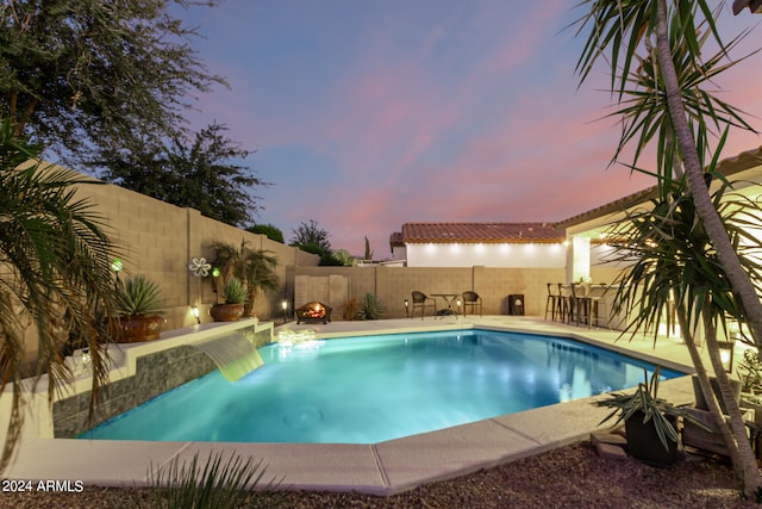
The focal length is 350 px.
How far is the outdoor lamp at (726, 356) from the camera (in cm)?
394.5
